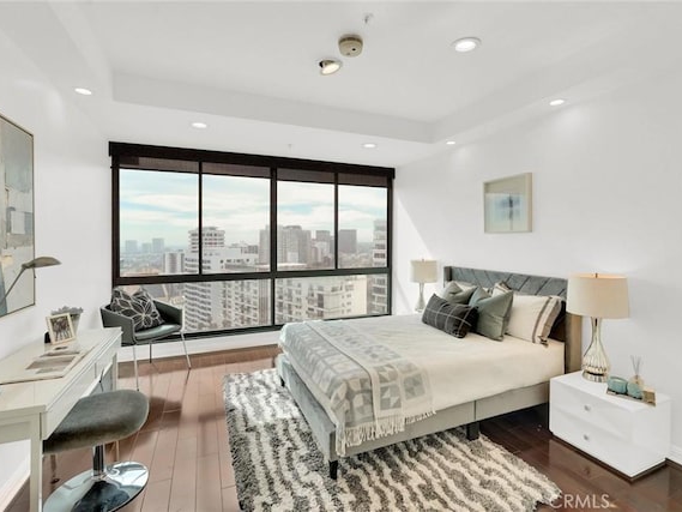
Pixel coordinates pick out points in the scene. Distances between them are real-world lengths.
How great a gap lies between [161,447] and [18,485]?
71 centimetres

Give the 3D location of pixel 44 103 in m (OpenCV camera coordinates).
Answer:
(-1.94, -1.00, 2.41)

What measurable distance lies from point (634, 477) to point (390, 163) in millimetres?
4141

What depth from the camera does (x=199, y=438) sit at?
2563 mm

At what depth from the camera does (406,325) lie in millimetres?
3338

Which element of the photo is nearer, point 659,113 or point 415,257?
point 659,113

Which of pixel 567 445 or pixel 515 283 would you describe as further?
pixel 515 283

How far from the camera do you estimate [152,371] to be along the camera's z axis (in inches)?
151

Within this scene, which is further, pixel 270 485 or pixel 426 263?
pixel 426 263

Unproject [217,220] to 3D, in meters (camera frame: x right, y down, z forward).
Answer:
(-1.55, -0.45, 4.54)

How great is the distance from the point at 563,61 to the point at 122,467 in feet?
13.0

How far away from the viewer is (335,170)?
504 cm

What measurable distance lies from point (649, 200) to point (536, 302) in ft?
3.41

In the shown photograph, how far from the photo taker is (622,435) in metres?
2.07

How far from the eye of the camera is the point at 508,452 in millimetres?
2336

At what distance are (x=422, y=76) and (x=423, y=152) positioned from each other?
5.33ft

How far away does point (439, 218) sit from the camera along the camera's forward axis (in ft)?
14.6

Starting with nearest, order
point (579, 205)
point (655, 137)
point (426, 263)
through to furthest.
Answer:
point (655, 137), point (579, 205), point (426, 263)

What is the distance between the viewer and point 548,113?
2999 millimetres

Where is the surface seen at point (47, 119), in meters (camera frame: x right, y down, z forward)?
(-1.96, -0.91, 2.45)

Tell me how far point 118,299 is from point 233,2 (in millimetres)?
2976

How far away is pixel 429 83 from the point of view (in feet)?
9.61

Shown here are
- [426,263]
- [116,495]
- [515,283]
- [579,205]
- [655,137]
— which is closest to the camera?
[116,495]
